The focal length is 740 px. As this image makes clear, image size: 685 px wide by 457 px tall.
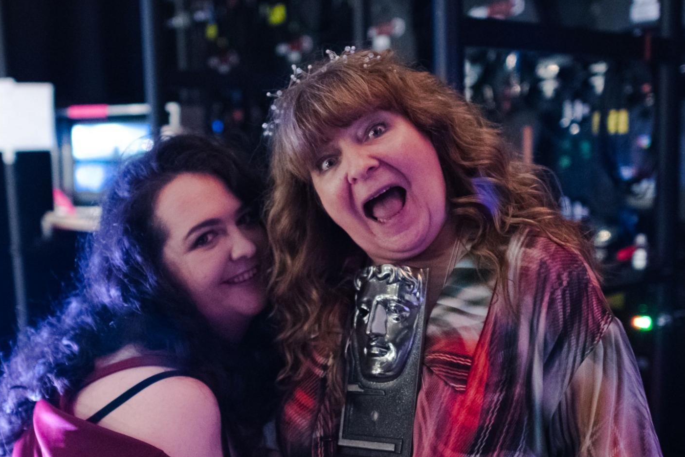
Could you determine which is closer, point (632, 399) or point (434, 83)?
point (632, 399)

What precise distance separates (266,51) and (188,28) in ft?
2.72

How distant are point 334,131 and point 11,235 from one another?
3684mm

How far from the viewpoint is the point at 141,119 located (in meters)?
4.35

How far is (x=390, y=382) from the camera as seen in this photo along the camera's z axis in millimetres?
1083

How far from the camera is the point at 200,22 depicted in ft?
12.3

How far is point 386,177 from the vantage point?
1.12 metres

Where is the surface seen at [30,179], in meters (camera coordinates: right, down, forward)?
(-2.12, -0.33, 4.95)

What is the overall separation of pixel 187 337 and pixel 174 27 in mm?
3360

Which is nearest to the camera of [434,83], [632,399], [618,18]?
[632,399]

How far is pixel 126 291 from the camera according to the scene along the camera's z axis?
1.27 metres

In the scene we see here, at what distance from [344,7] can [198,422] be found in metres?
3.38

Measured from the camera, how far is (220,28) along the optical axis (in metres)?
4.59

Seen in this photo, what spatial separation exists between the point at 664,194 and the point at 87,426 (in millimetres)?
2167

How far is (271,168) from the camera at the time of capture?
1.28 metres

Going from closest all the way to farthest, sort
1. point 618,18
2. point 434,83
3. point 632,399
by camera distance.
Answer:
point 632,399 → point 434,83 → point 618,18

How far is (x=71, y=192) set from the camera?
468 centimetres

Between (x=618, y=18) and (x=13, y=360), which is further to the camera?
(x=618, y=18)

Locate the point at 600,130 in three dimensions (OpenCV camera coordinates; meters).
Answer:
(1.04, -0.39, 3.12)

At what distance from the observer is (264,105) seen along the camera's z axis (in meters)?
4.20

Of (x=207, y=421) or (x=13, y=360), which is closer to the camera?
(x=207, y=421)

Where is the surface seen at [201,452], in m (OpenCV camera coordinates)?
(-0.22, 0.34, 1.10)

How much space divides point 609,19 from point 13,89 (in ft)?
9.26
